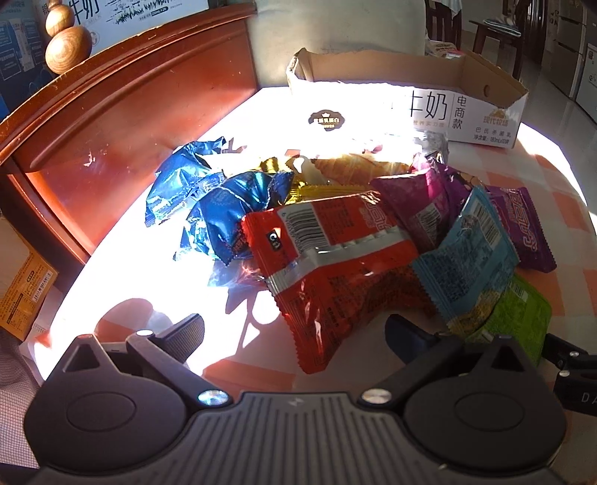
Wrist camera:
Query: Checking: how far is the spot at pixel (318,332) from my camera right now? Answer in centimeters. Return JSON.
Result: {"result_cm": 13.2}
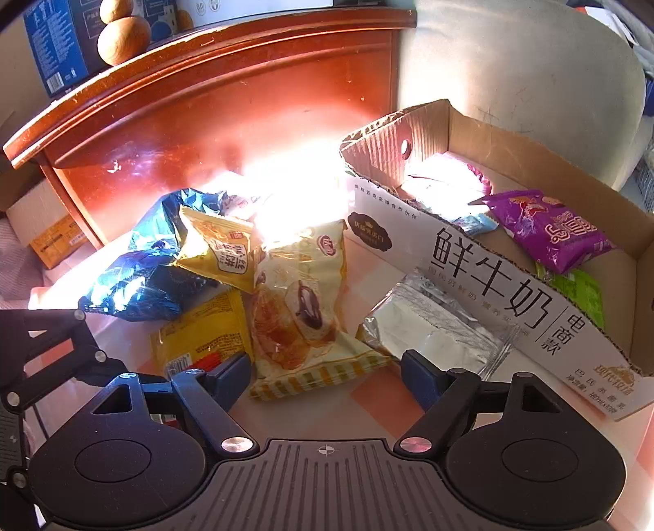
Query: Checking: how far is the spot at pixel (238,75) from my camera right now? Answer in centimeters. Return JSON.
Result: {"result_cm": 24.7}
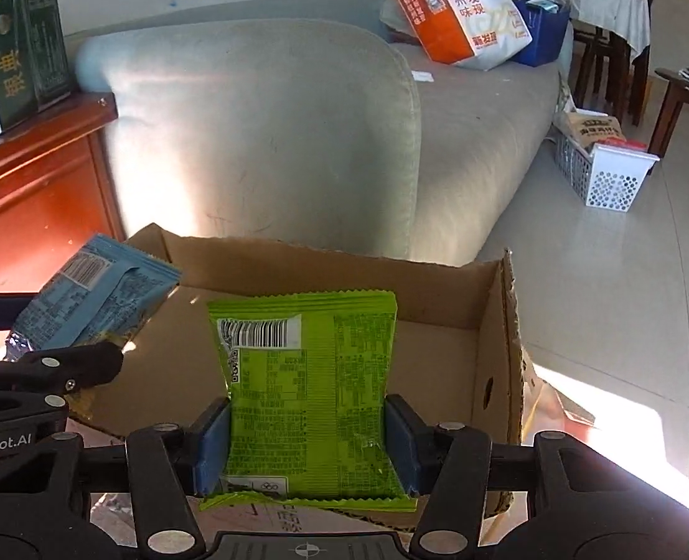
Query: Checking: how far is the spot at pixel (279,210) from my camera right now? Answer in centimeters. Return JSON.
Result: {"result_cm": 36.0}
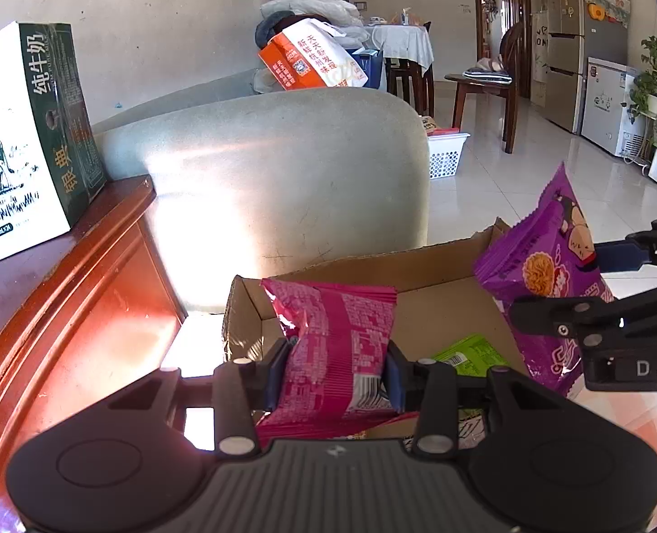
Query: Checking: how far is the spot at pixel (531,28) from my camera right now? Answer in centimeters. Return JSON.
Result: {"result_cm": 260.4}
